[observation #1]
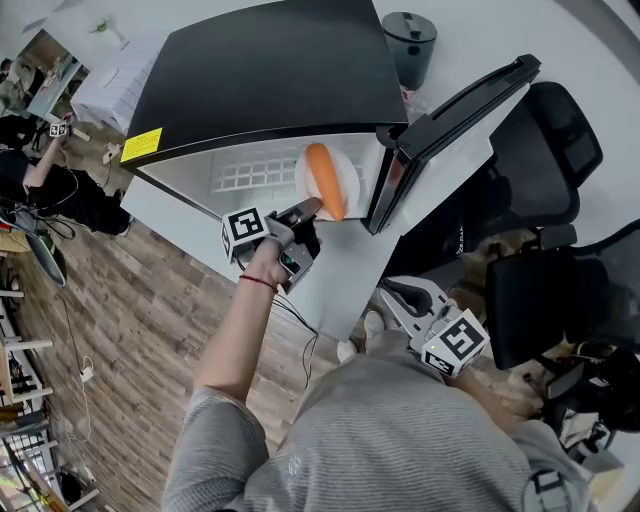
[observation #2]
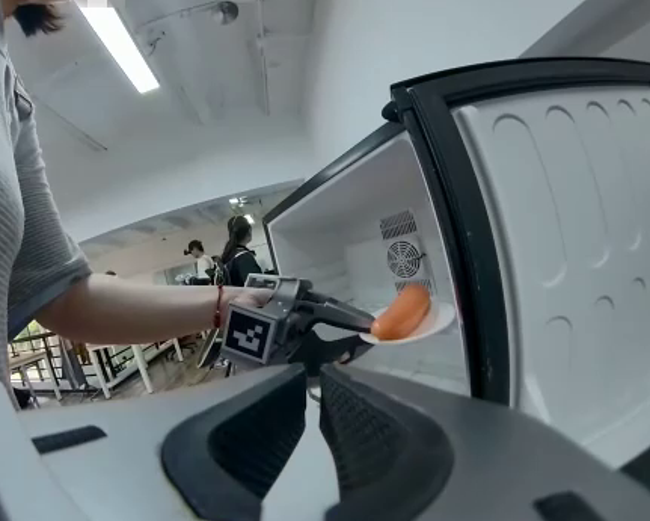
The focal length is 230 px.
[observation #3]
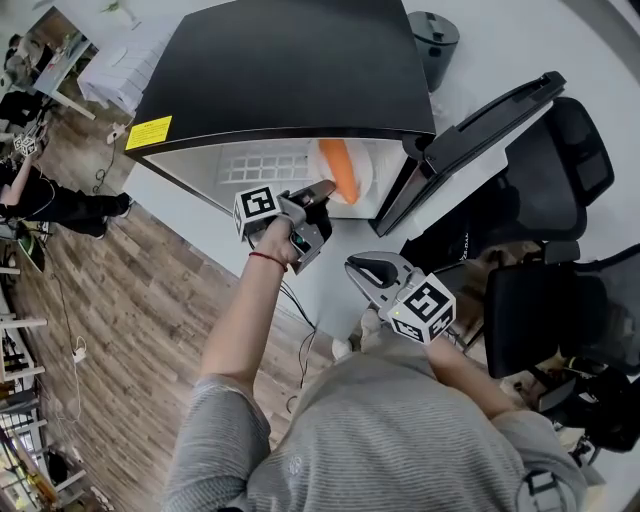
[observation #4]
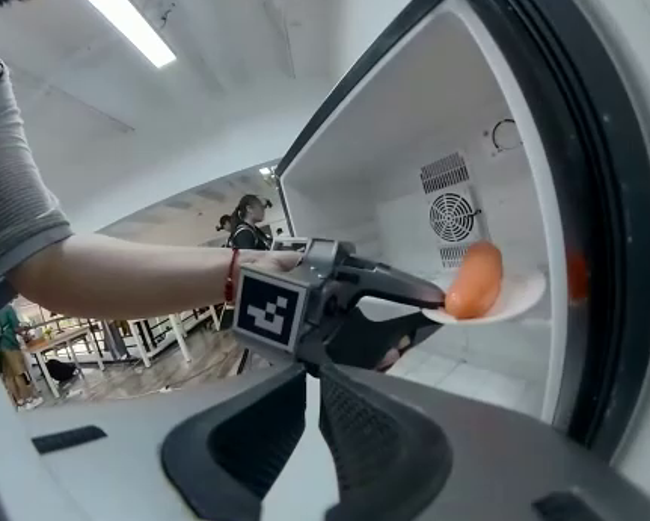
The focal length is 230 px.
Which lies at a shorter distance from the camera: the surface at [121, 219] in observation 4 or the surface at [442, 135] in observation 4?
the surface at [442, 135] in observation 4
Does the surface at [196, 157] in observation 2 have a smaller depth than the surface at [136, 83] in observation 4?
no
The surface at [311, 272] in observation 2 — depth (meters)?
0.6m
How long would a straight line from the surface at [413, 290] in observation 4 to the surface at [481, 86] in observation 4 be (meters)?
0.2m
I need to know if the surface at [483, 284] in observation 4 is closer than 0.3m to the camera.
yes
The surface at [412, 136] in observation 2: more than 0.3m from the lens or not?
no
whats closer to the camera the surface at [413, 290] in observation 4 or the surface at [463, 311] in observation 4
the surface at [463, 311] in observation 4
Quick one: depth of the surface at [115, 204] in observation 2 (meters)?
2.2m
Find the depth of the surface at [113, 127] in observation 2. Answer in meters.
1.9m
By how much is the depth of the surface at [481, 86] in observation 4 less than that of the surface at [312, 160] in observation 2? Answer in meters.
2.8m
